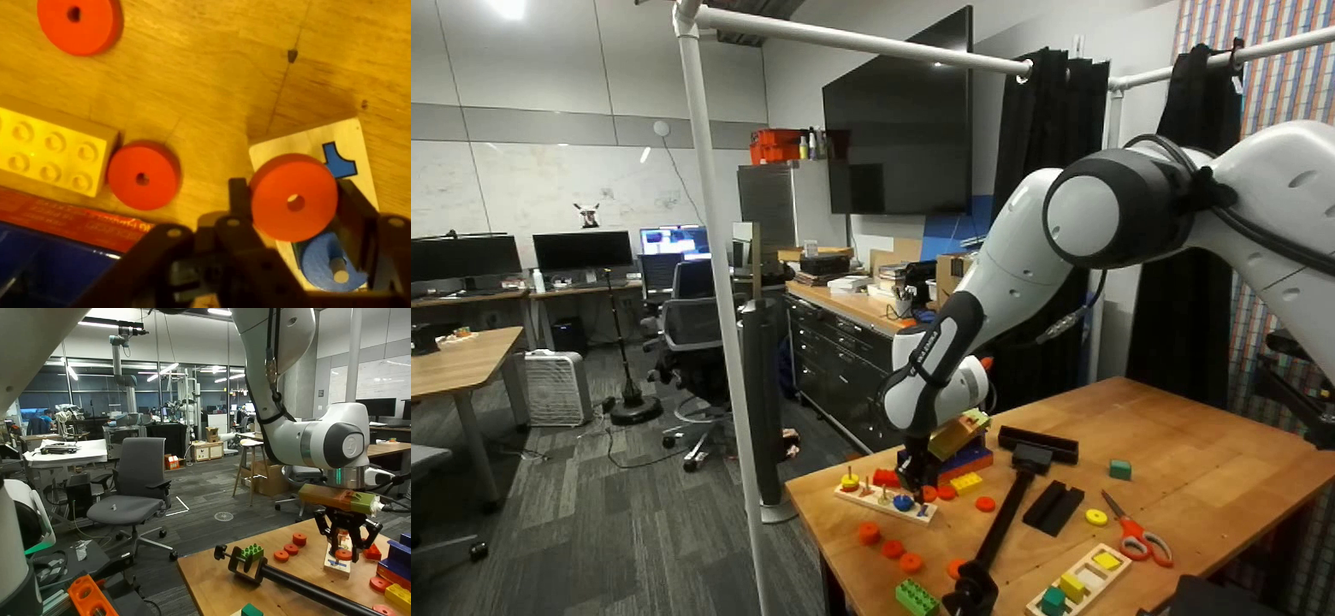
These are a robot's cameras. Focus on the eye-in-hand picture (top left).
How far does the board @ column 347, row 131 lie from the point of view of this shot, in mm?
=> Approximately 180 millimetres.
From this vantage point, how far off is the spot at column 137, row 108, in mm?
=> Approximately 202 millimetres.
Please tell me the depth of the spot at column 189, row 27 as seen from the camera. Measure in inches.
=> Approximately 7.3 inches.
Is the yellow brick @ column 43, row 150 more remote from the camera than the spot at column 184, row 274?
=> Yes.
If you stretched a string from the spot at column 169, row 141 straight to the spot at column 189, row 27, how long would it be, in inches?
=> Approximately 2.2 inches.
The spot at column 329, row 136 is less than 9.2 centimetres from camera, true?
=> No.
